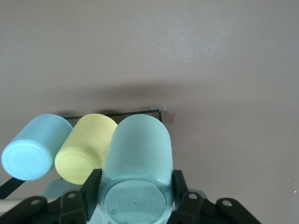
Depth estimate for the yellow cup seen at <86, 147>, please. It's 0.22 m away.
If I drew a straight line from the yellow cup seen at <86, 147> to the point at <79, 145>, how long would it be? Approximately 0.01 m.
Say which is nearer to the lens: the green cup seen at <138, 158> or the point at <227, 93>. The green cup seen at <138, 158>, I think.
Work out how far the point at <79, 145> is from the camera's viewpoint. Close to 0.22 m.
